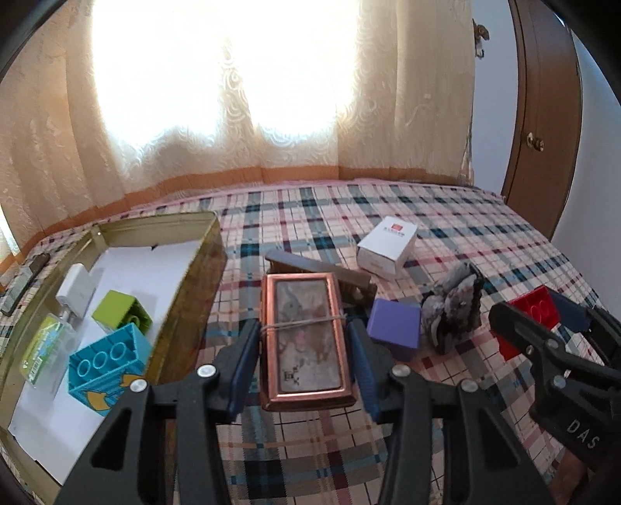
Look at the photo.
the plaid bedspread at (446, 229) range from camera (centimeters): 29.7
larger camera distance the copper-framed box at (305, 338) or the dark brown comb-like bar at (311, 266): dark brown comb-like bar
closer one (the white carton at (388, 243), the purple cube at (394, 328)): purple cube
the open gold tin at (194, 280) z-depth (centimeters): 16.1
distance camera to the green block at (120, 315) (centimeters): 13.4
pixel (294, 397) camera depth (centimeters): 9.0
